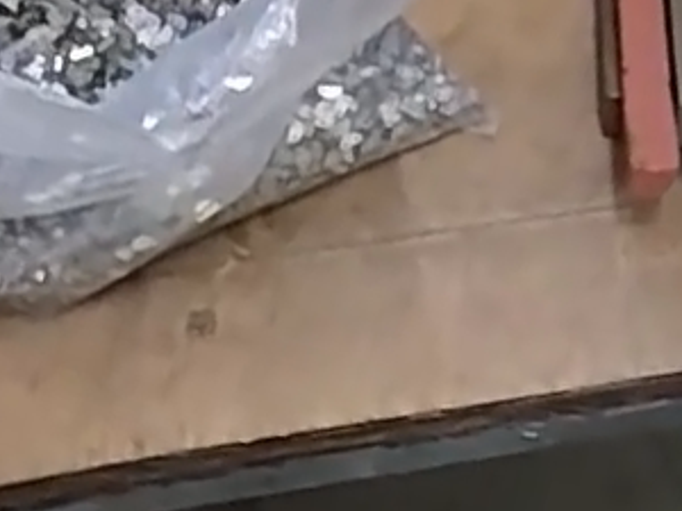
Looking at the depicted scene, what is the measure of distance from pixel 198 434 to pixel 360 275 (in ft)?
0.189

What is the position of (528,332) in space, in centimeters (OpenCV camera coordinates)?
(4.5, 1.9, 30.4)

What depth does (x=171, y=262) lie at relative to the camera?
326 millimetres

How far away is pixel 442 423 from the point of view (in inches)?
11.74

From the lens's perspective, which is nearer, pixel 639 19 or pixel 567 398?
pixel 567 398

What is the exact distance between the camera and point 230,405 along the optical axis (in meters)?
0.300

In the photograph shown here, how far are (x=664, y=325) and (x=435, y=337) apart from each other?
0.056 metres

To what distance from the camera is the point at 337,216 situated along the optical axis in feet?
1.088

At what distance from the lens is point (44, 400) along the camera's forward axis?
305 mm

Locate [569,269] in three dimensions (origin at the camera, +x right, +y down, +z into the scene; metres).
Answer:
(0.057, 0.003, 0.314)

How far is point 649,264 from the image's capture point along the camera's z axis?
1.025 ft

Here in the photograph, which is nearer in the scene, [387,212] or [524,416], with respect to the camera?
[524,416]

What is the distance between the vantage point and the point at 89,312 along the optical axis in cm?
32.0

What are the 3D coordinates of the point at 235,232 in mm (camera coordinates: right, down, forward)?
(-26, -6, 332)

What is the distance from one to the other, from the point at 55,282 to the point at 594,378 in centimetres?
12.9

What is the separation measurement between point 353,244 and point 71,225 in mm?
68

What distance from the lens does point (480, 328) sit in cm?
30.7

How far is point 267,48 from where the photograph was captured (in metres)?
0.306

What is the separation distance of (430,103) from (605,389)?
91 millimetres

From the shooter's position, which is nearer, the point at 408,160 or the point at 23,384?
the point at 23,384

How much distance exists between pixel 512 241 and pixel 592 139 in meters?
0.040
